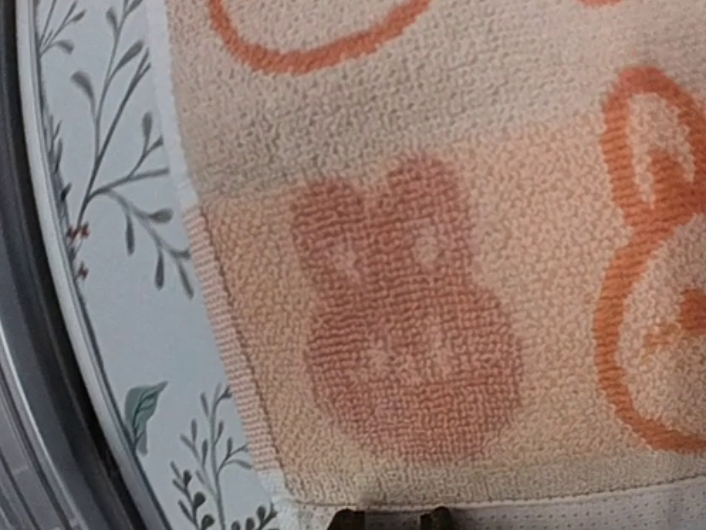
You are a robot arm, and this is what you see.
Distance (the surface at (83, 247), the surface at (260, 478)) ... 2.8 inches.
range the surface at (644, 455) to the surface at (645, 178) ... 2.0 inches.
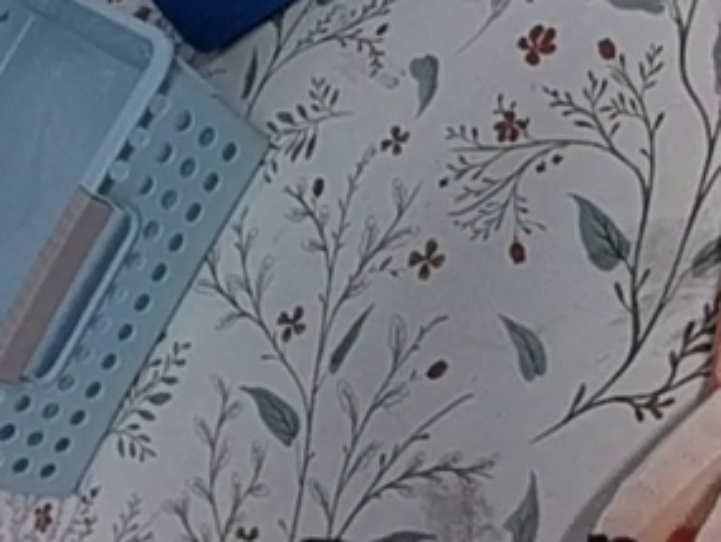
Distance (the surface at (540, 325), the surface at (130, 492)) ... 7.7 inches.
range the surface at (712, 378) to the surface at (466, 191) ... 4.6 inches.
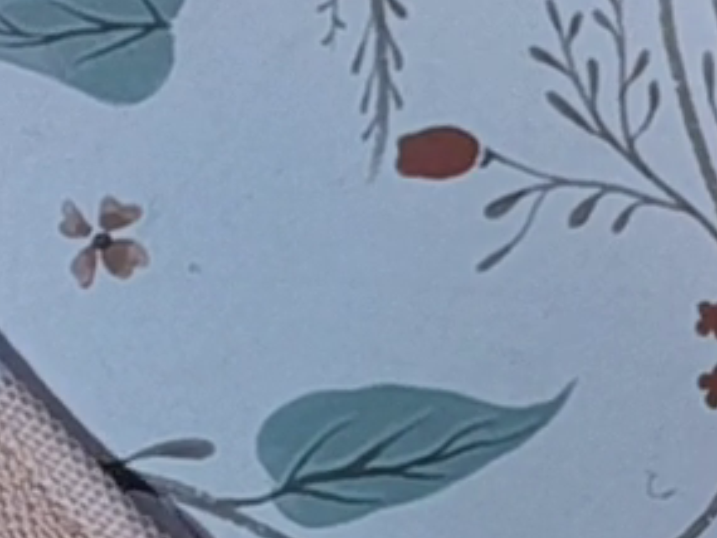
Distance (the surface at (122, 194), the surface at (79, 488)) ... 1.3 inches.
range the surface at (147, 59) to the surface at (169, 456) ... 1.7 inches.
